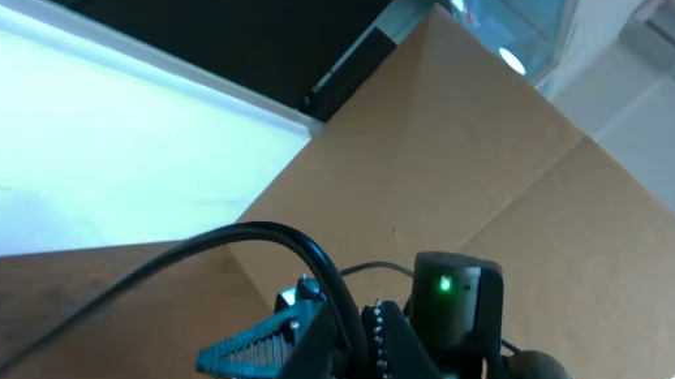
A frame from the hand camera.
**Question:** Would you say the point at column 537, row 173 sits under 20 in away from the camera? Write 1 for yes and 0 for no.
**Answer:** 0

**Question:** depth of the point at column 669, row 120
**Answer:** 112.5 in.

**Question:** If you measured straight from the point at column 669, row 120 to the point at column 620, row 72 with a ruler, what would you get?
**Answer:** 18.8 in.

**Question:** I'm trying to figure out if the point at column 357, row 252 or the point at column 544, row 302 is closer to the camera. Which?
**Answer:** The point at column 544, row 302.

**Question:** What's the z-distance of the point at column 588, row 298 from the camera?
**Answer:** 30.1 in.

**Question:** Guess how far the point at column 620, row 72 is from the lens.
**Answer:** 117.7 in.

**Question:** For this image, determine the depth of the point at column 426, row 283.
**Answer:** 12.1 in.

